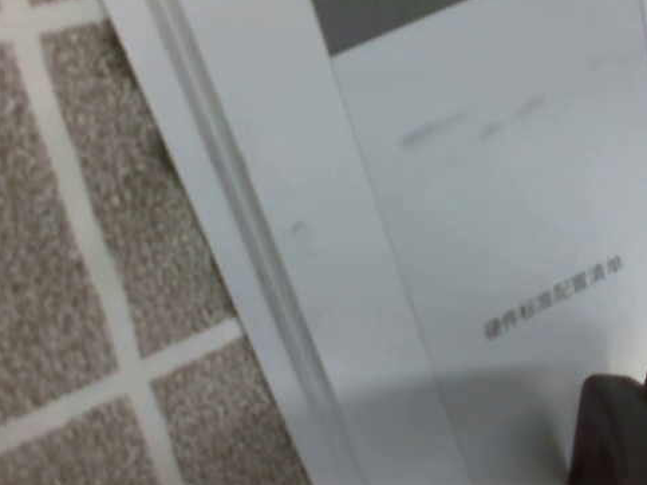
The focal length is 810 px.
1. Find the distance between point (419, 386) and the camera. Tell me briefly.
Roughly 10.8 centimetres from the viewpoint.
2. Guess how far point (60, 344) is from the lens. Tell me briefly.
Roughly 9.0 centimetres from the viewpoint.
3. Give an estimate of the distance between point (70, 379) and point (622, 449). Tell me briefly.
Roughly 6.1 centimetres in a straight line.
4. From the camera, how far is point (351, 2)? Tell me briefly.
Point (351, 2) sits about 9.3 centimetres away.
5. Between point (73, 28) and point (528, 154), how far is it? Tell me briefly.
The distance is about 5.7 centimetres.
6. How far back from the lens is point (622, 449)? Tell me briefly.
Approximately 8.9 centimetres.
